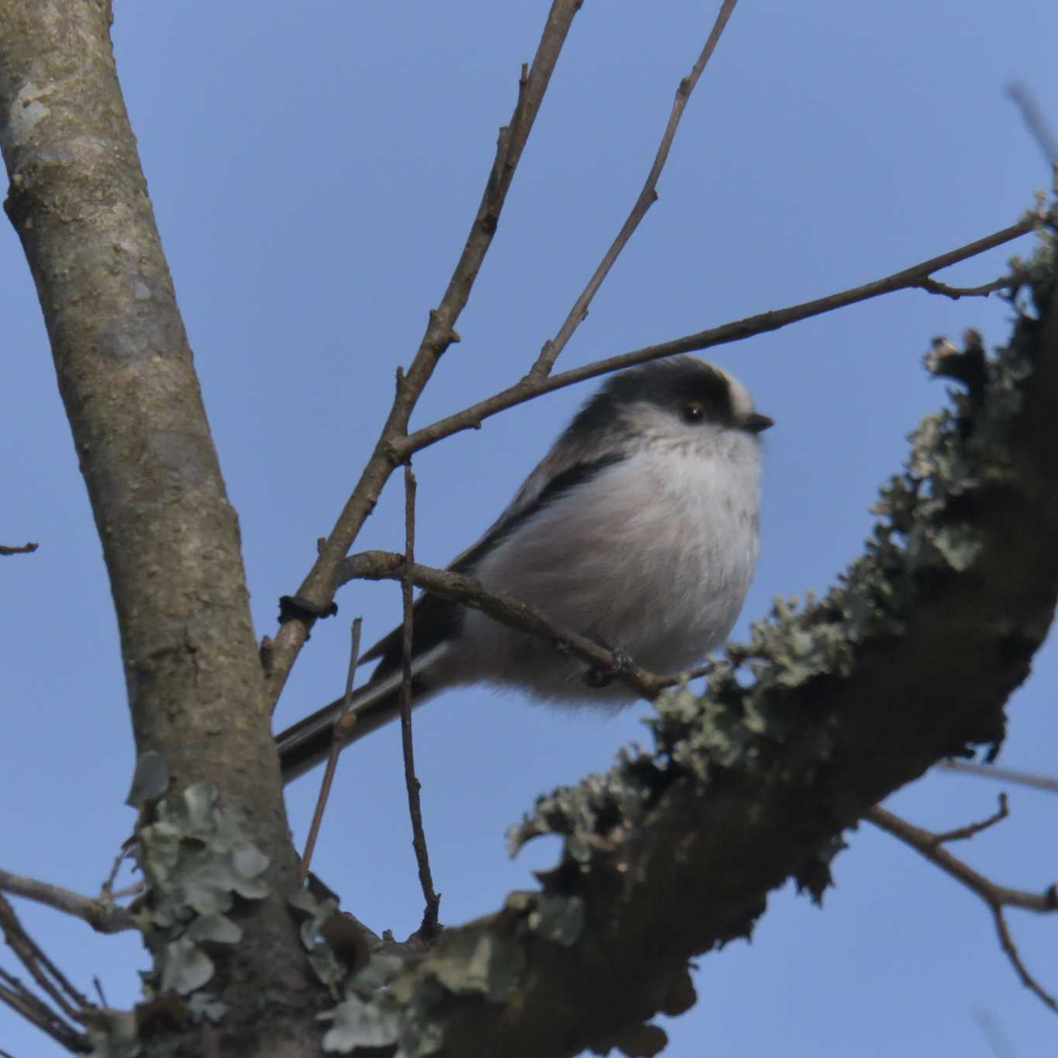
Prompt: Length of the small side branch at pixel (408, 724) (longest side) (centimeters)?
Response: 7.8 centimeters

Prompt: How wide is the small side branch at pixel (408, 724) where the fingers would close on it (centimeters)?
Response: 0.2 centimeters

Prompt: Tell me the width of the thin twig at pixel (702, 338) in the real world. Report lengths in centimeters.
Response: 0.3 centimeters

